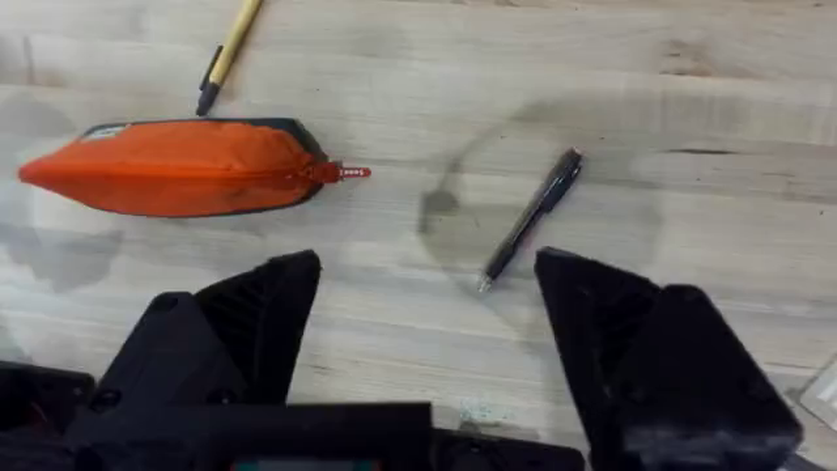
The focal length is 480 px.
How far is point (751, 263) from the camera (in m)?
0.393
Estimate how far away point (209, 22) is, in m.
0.419
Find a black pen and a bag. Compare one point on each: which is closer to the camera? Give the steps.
Black pen: pixel (531, 216), depth ≈ 40.5 cm
Bag: pixel (183, 168), depth ≈ 36.1 cm
Depths: 36.1 < 40.5
Closer to the camera: bag
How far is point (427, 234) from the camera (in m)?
0.425
